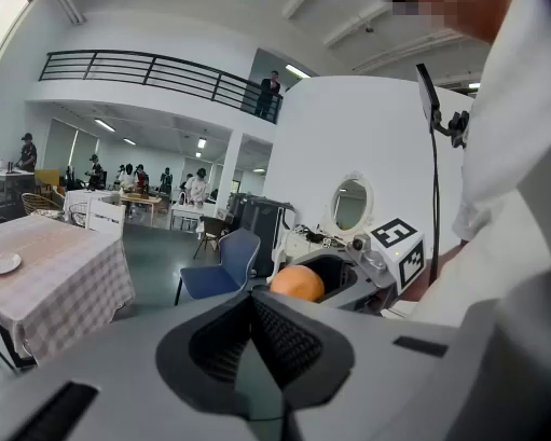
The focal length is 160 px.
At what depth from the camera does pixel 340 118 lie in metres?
1.84

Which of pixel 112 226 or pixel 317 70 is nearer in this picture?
pixel 112 226

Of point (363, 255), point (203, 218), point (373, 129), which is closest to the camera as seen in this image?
point (363, 255)

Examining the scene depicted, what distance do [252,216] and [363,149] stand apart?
4.857 ft

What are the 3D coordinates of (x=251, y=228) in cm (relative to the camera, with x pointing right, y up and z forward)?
(-29.6, -9.7, 202.4)

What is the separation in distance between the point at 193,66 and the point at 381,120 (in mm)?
3597

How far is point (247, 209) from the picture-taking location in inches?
85.89

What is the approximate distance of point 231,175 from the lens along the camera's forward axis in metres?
3.21

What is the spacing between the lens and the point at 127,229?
100.11 inches

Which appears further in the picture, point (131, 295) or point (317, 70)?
point (317, 70)

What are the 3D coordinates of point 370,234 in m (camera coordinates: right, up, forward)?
(0.146, -0.022, 0.238)

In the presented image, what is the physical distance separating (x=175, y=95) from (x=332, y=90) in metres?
2.80

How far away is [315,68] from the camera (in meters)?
3.22

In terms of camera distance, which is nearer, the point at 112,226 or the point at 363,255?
the point at 363,255

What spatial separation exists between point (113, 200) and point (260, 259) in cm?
248.1

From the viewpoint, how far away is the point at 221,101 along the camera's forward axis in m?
2.80

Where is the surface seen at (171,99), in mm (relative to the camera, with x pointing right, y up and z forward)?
(-1896, 2315, 2242)

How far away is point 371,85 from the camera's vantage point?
1430mm

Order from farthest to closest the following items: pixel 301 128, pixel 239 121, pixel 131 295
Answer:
pixel 239 121 → pixel 301 128 → pixel 131 295

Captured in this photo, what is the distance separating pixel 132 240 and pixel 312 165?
3191 millimetres

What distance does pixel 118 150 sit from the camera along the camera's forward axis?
163.70 inches

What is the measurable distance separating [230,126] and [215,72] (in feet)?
4.33

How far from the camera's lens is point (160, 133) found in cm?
366.9
